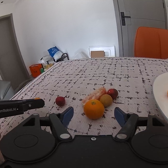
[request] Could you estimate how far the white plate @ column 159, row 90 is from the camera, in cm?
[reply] 15.5 cm
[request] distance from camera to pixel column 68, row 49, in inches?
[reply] 72.6 in
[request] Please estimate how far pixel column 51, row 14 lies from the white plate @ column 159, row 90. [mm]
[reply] 2118 mm
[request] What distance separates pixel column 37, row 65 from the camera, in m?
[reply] 2.153 m
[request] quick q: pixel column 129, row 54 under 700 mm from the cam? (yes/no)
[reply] no
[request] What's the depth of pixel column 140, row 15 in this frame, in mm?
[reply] 1019 mm
